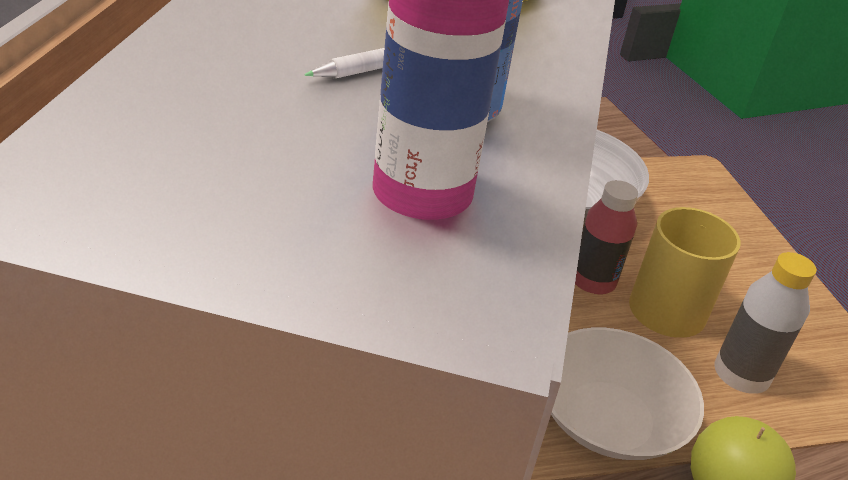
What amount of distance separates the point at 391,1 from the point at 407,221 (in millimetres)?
87

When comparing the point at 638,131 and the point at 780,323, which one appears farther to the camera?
the point at 638,131

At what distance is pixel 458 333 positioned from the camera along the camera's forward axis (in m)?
0.299

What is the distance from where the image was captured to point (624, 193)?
76.5 cm

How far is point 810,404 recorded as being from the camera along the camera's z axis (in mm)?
736

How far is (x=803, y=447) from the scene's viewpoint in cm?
70.0

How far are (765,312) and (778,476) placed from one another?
139mm

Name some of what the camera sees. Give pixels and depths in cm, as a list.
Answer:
- bottle [607, 238]: 77.6 cm

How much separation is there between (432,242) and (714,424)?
39.5 cm

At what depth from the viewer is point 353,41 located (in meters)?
0.462

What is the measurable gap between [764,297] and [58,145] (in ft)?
1.789

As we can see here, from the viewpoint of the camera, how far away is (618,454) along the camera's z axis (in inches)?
24.68

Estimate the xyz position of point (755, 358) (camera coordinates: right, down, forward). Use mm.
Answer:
(275, 98, 714)

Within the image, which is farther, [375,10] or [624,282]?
[624,282]

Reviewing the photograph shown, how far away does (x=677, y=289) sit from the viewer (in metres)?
0.750

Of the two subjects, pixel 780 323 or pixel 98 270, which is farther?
pixel 780 323

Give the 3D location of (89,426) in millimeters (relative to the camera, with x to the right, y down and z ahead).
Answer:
(-136, 76, 350)

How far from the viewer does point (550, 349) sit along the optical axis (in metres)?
0.298
